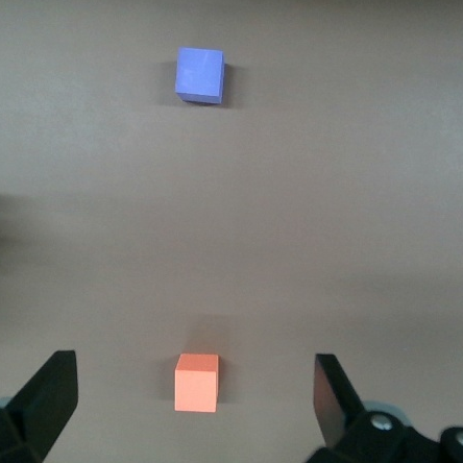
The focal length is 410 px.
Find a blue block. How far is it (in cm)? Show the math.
Pixel: (200, 67)
Edges: (176, 73), (224, 77)
Size in the image = √((224 − 176)² + (77 − 73)²) = 48 px
True size ≈ 6.4 cm
Distance = focal length × true size ÷ size in the image = 410 × 6.4 ÷ 48 = 54.7 cm
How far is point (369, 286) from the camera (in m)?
0.623
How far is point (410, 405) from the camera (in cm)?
64.0
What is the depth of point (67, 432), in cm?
66.5
